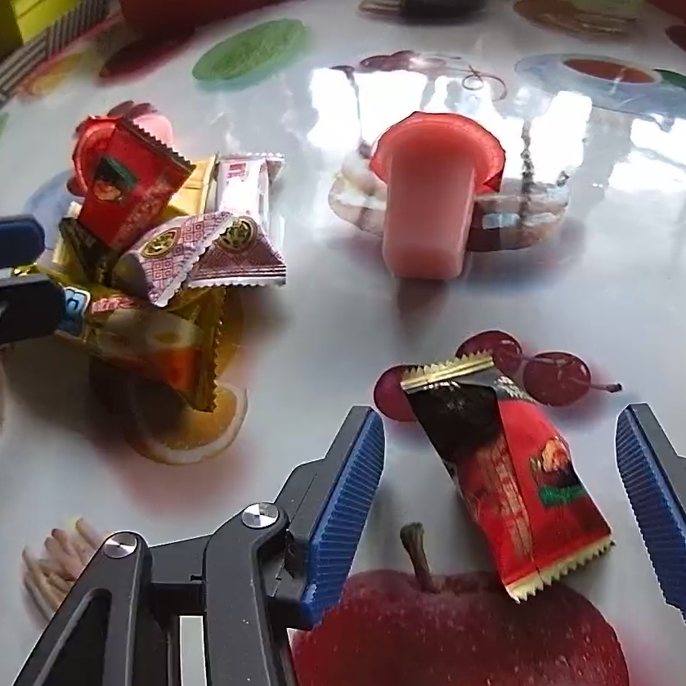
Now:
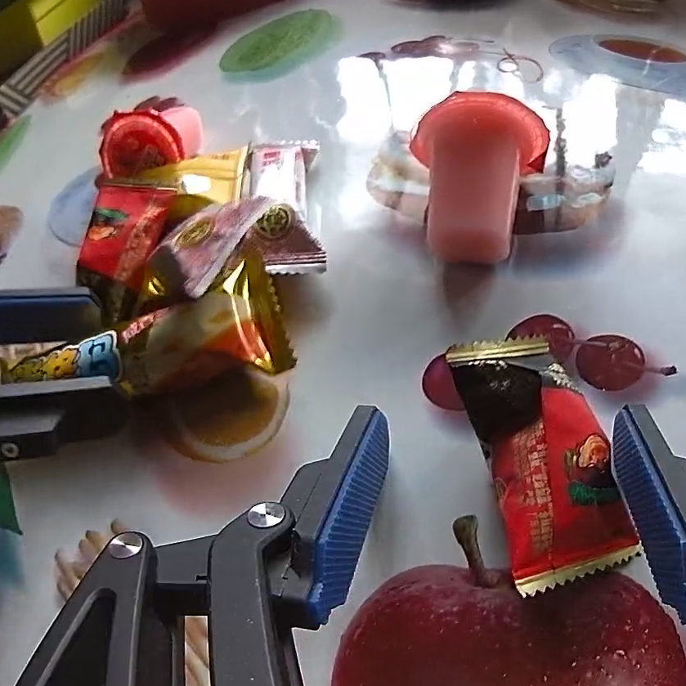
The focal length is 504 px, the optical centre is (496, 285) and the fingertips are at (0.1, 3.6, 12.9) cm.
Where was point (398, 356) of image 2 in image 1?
[351, 367]
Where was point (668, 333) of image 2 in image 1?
[615, 351]
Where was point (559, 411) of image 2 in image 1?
[517, 422]
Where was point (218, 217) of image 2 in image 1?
[183, 231]
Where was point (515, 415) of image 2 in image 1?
[474, 430]
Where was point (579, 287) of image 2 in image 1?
[529, 304]
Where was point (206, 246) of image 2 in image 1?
[170, 259]
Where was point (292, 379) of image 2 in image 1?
[250, 387]
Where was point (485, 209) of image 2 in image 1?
[439, 228]
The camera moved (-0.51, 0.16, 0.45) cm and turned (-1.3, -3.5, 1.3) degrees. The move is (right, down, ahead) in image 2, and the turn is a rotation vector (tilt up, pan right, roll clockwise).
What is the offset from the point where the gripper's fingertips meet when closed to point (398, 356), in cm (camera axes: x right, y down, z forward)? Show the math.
Match in image 1: (351, 367)
Lens distortion: too large to triangulate
Depth ≈ 13.9 cm
Right of the camera = (x - centre x) × depth / focal length = (398 - 496) × 13.9 / 504 = -2.7 cm
Down from the camera = (y - centre y) × depth / focal length = (356 - 285) × 13.9 / 504 = 2.0 cm
From the fingertips = (right, down, depth) - fingertips = (-2.7, 2.0, 13.9) - (0.1, 3.6, 12.9) = (-2.8, -1.6, 1.0) cm
Would closing now pinch that exact spot? maybe
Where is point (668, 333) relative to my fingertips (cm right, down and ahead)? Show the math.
Match in image 1: (615, 351)
Lens distortion: too large to triangulate
Depth ≈ 14.1 cm
Right of the camera ≈ 5.0 cm
Down from the camera ≈ 1.4 cm
From the fingertips = (right, down, depth) - fingertips = (5.0, 1.4, 14.1) - (0.1, 3.6, 12.9) = (4.9, -2.2, 1.2) cm
Would closing now pinch that exact spot? no
